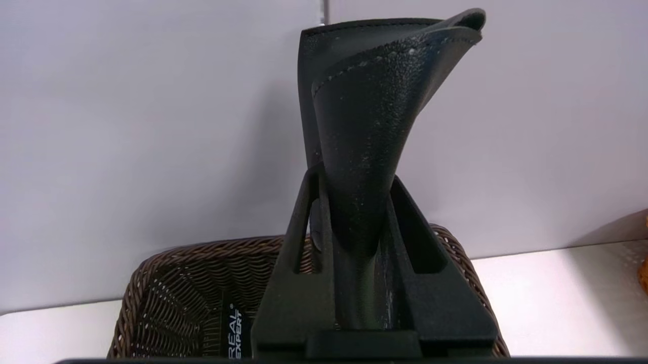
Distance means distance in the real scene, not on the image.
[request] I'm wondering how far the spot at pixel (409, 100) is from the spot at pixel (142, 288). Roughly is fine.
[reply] 29 cm
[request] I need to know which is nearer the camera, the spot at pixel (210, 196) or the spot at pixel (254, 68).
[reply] the spot at pixel (254, 68)
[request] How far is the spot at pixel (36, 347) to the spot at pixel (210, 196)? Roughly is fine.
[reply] 30 cm
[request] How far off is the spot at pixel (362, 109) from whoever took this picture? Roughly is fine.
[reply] 9 cm
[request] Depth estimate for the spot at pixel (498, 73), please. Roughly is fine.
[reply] 20 cm
